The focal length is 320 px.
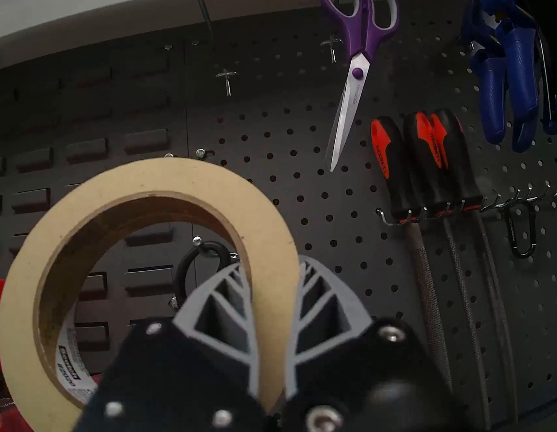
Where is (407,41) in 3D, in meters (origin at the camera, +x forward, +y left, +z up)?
(0.357, -0.159, 0.211)

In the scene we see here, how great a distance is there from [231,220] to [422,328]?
0.855 feet

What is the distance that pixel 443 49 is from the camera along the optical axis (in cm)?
35.4

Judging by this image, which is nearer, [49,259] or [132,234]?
[49,259]

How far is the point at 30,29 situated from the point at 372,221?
71.7 cm

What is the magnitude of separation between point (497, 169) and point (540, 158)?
0.061 metres

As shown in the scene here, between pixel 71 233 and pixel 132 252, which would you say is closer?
pixel 71 233

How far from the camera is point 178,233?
0.326 meters

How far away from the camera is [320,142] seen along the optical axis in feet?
1.106

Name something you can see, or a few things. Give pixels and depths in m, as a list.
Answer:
- pegboard [311, 183]: 0.330 m

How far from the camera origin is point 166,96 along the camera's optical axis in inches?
13.89

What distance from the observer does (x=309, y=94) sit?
1.143ft

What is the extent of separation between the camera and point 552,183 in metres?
0.321

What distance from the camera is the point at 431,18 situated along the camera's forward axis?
1.190 ft

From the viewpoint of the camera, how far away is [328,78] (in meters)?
0.351

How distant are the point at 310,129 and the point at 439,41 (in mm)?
205

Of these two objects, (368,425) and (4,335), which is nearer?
(368,425)

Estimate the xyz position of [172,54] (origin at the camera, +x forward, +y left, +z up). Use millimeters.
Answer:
(363, 131, 197)
